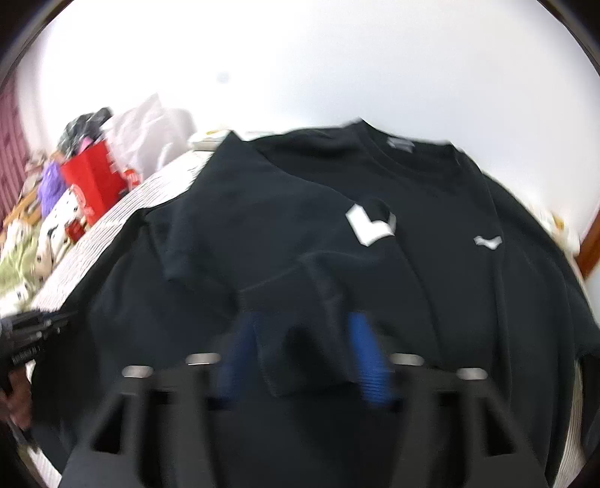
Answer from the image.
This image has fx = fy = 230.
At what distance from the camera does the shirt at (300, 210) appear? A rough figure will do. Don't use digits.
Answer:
Twenty-two centimetres.
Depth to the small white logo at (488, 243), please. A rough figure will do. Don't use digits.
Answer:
Twenty-one centimetres.
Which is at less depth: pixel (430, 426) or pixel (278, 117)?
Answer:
Pixel (430, 426).
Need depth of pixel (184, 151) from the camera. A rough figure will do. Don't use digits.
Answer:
Forty-six centimetres.
